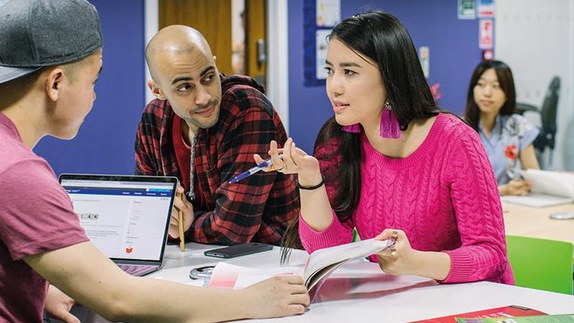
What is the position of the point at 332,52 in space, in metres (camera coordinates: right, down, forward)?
(0.13, -0.32, 2.45)

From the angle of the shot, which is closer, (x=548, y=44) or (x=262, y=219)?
(x=262, y=219)

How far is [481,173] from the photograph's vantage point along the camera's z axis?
7.63ft

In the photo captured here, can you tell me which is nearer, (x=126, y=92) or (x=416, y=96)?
(x=416, y=96)

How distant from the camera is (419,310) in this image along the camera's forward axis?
6.52ft

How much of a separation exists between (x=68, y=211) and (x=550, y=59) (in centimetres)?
636

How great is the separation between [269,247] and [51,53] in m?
1.16

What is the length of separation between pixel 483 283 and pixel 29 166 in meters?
1.21

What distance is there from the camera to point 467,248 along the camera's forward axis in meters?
2.26

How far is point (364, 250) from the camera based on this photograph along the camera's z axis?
1957 millimetres

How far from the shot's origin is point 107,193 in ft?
8.22

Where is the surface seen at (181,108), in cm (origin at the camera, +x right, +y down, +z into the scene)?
(-35, -17, 278)

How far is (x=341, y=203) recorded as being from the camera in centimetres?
259

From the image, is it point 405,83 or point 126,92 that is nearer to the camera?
point 405,83

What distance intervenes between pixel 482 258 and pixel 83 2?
120 centimetres

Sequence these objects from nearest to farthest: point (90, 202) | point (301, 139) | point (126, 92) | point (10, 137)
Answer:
point (10, 137) → point (90, 202) → point (126, 92) → point (301, 139)

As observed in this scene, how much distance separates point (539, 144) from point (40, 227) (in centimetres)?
601

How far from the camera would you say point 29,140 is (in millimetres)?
1763

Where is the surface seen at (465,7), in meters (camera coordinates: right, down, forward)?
(1.46, -1.26, 6.93)

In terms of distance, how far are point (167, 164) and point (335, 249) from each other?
108 centimetres

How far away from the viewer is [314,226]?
2.53 metres

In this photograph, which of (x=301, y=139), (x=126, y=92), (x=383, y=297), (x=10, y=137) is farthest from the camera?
(x=301, y=139)

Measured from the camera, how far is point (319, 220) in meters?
2.52
